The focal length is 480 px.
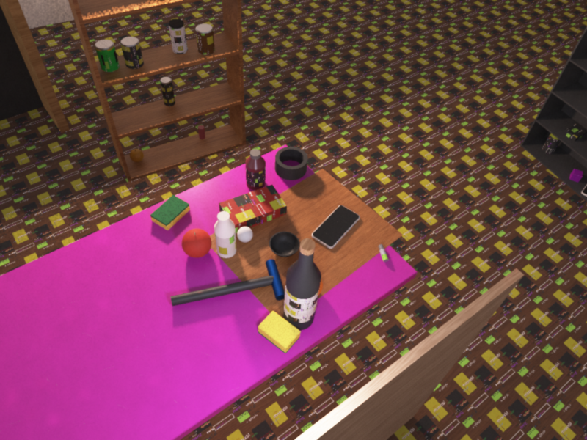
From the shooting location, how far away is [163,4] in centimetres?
183.4

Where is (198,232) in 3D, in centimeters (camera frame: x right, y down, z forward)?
(-24.7, 3.1, 125.0)

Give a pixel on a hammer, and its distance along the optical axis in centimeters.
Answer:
[236, 287], 120.5 centimeters

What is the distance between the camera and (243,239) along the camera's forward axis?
1.30 metres

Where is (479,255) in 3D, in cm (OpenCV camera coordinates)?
(85.0, 16.3, 220.1)

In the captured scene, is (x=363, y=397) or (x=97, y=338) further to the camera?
(x=97, y=338)

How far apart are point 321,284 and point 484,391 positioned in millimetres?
1008

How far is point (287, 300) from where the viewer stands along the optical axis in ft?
3.56

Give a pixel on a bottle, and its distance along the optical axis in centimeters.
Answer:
[225,235], 121.2 centimeters

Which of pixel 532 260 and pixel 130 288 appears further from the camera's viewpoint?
pixel 532 260

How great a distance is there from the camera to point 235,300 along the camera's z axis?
3.968 ft

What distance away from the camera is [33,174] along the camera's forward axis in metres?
2.37

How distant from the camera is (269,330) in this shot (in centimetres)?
112.7

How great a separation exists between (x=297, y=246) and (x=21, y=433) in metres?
0.74

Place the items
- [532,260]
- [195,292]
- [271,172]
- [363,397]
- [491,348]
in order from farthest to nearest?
[532,260] > [491,348] > [271,172] > [195,292] > [363,397]

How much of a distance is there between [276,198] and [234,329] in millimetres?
405

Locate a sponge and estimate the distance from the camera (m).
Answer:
(170, 212), 1.344 m

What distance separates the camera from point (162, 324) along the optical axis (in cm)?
115.8

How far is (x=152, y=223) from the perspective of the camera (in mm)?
1349

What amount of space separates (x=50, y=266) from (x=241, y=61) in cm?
132.7
